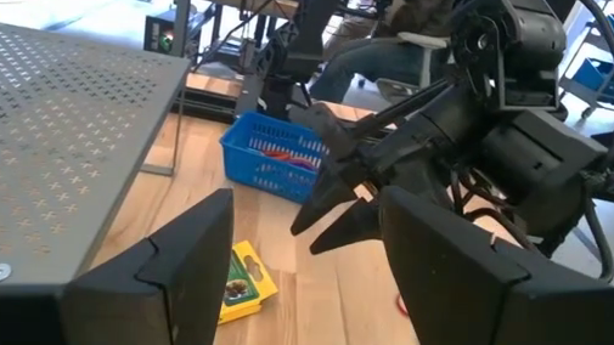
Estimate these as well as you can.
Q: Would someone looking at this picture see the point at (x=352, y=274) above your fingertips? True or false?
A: False.
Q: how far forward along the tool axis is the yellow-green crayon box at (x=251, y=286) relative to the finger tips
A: 19.7 centimetres from the fingertips.
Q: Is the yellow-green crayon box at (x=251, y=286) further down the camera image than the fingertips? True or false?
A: True.
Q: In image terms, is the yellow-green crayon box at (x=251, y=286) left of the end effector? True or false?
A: True.
